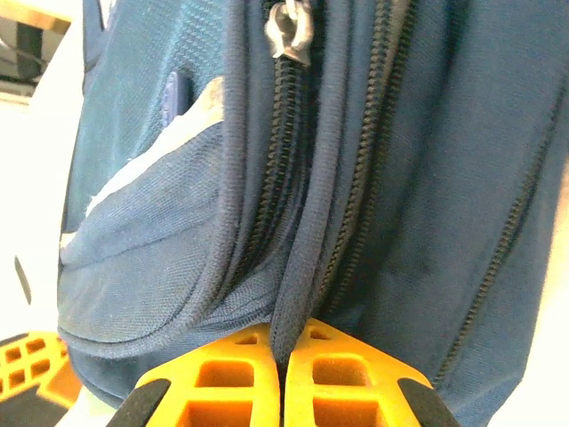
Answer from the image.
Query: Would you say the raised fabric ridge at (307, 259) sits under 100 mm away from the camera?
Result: yes
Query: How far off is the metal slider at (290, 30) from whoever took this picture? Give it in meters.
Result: 0.071 m
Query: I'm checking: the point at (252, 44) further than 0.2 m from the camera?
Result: no
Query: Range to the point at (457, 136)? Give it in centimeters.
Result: 10.1 cm
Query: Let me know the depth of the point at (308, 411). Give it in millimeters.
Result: 54 mm
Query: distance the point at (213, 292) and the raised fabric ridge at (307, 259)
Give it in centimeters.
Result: 2.3 cm
